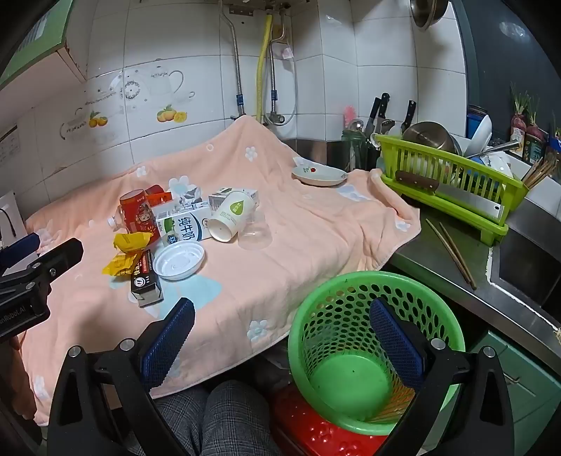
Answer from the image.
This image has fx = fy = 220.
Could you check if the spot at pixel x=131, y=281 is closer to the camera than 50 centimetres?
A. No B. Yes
B
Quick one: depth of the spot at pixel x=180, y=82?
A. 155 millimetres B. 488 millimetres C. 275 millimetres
B
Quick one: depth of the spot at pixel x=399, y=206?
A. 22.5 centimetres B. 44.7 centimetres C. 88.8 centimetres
B
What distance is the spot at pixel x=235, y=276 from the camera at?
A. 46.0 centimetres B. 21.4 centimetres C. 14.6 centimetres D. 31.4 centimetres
D
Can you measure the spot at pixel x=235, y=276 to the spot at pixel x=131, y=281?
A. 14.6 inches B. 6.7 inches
B
